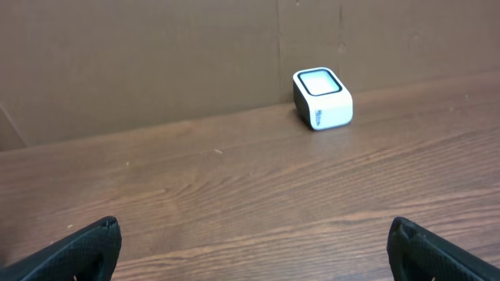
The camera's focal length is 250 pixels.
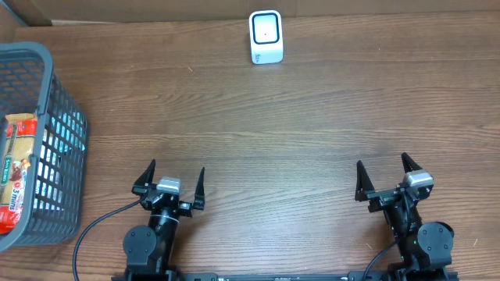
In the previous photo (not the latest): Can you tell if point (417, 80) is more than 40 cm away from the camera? Yep.
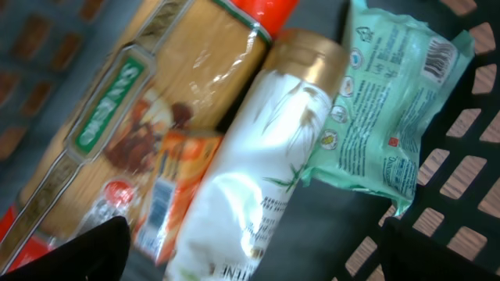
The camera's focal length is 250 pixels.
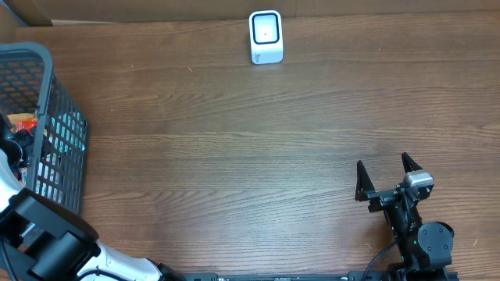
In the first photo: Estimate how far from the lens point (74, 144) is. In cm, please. 58.0 cm.
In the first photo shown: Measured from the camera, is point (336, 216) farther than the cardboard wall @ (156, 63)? Nope.
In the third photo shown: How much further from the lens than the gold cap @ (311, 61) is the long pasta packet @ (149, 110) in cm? 2.3 cm.
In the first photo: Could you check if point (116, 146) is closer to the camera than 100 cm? Yep.
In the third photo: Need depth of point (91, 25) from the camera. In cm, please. 15.5 cm.
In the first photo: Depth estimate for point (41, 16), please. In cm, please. 50.4 cm.
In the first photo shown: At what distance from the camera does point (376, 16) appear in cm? 57.5 cm.
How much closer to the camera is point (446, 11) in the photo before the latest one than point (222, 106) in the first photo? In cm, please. 47.7 cm.
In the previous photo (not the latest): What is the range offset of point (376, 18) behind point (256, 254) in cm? 2.3 cm.
